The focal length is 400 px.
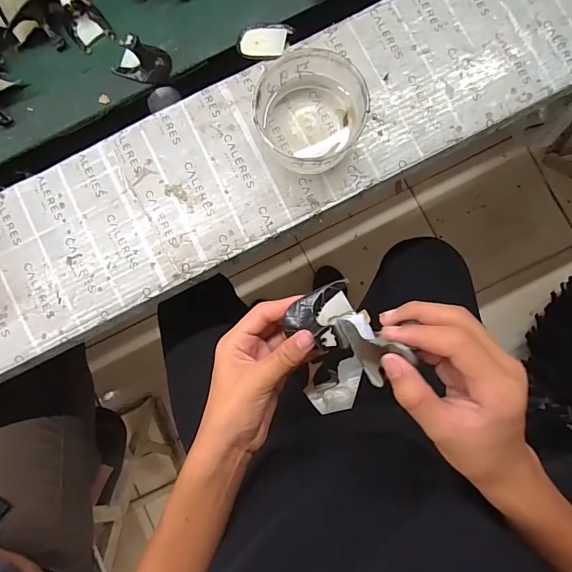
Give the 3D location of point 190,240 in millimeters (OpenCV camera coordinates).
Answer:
(-112, -53, 470)

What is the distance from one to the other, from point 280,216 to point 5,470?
20.36 inches

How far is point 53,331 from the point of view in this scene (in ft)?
1.540

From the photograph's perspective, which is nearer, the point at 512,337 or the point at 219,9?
the point at 219,9

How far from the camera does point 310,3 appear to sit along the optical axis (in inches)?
20.18

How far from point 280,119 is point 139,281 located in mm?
250

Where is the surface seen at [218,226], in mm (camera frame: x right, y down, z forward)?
(-78, -69, 470)

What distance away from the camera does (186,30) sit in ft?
1.688

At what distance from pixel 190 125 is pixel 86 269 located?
0.686 feet

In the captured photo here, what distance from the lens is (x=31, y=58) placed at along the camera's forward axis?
20.47 inches

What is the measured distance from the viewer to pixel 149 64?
49.3cm

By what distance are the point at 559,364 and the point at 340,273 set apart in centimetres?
68.8

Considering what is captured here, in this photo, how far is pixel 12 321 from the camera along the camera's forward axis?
0.473 meters

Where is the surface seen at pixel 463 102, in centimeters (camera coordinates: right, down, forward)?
(20.8, -21.4, 47.3)

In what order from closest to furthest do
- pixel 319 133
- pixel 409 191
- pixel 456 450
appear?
pixel 456 450 → pixel 319 133 → pixel 409 191

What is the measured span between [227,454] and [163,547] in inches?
3.78

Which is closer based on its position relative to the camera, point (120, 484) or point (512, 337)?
point (120, 484)

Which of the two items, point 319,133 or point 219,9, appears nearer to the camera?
point 319,133

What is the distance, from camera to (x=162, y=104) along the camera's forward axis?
510 millimetres

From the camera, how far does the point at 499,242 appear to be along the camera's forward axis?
4.322 feet

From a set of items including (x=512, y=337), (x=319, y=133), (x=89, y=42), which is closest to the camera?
(x=319, y=133)

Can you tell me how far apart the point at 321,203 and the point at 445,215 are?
0.990 meters

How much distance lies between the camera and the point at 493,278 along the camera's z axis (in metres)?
1.300
